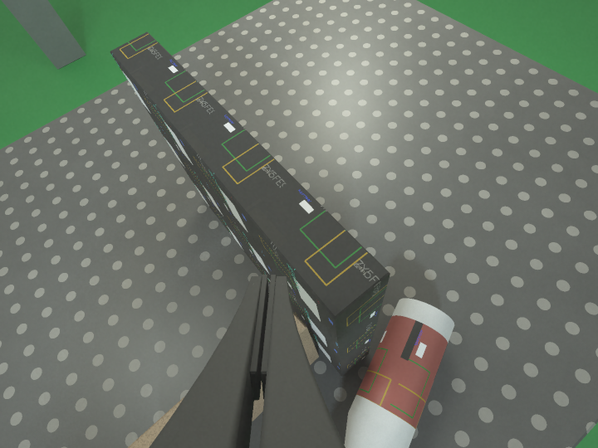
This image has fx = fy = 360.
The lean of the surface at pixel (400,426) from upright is 60°.
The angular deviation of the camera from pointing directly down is 30°.
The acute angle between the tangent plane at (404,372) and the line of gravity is 89°.
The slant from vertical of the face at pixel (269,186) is 90°.
